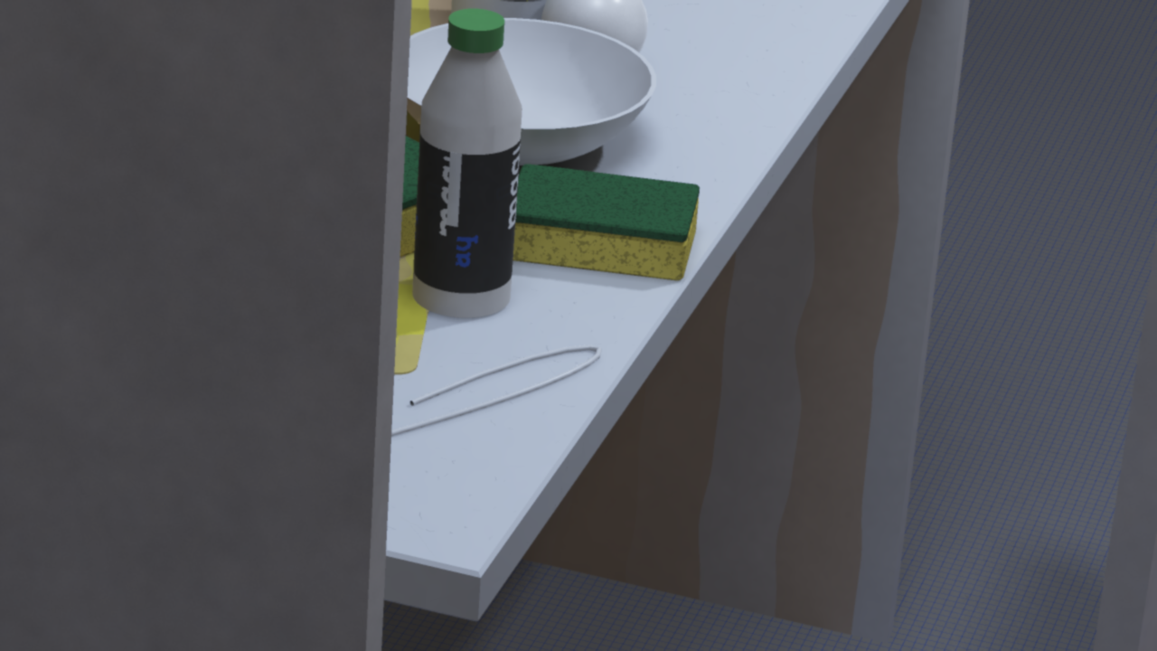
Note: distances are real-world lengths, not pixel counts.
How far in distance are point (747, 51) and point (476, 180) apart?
43.5 cm

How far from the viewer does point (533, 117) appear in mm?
2268

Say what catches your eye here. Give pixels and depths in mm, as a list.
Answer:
- bottle (467, 174): 1999 mm

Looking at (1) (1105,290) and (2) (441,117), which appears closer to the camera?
(2) (441,117)

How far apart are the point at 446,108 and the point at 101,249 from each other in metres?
0.446

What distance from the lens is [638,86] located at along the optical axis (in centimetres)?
224.8

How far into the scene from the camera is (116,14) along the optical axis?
1.518 meters

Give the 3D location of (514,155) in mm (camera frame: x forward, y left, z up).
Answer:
(2011, 34, 91)

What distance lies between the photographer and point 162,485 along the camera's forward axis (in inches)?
63.49

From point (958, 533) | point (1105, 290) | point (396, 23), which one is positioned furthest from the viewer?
point (1105, 290)

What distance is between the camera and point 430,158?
2005 mm

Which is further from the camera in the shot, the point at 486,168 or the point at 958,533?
the point at 958,533

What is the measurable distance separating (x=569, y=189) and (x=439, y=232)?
0.423 ft

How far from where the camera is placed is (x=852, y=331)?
2.852 m

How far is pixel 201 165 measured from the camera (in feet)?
5.040

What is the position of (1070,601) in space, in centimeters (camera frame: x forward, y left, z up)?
(303.7, -40.1, -22.5)

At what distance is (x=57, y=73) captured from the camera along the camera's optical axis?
1540mm

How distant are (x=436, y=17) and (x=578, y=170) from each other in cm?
29.6
